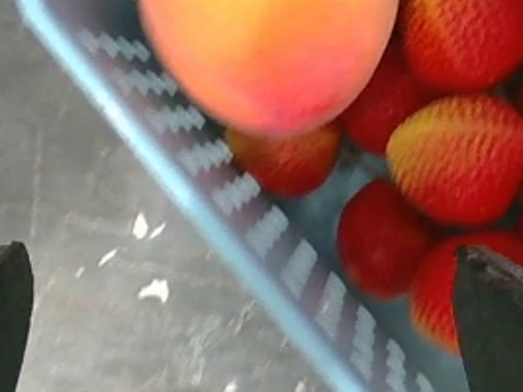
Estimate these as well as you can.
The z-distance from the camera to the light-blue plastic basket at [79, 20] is 8.5 inches.
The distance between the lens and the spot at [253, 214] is 9.1 inches.
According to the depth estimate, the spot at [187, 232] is 11.3 inches from the camera.
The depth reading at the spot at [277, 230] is 9.6 inches.
